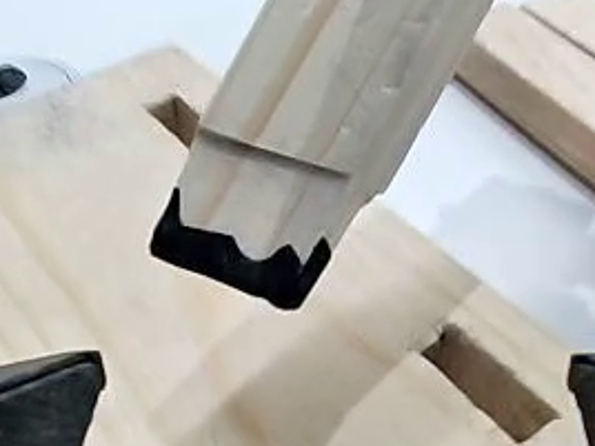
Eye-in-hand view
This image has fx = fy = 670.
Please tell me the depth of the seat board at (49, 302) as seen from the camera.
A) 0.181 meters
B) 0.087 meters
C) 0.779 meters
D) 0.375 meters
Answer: A
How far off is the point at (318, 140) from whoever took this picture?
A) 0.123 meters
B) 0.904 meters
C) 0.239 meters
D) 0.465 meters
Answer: A
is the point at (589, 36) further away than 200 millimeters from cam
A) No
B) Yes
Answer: B
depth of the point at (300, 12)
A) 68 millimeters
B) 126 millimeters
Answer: B
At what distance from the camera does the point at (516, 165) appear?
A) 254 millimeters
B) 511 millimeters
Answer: A
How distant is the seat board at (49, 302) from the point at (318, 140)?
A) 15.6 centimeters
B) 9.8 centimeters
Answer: B
